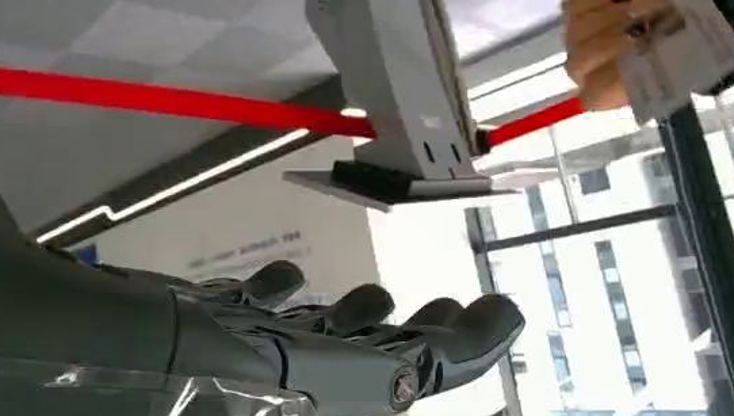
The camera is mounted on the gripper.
Of the spot at pixel (153, 69) and the spot at pixel (385, 91), the one nearer the lens is the spot at pixel (385, 91).
The depth of the spot at pixel (415, 155) is 122 centimetres.
Along the camera's viewing axis, the spot at pixel (314, 278) is 367 centimetres out.
The distance of the spot at pixel (138, 14) from the spot at pixel (415, 155) is about 160 centimetres.
The spot at pixel (138, 14) lies at roughly 227 centimetres from the camera.
In this photo, of the spot at pixel (387, 254) and the spot at pixel (256, 114), the one closer to the camera is the spot at pixel (256, 114).
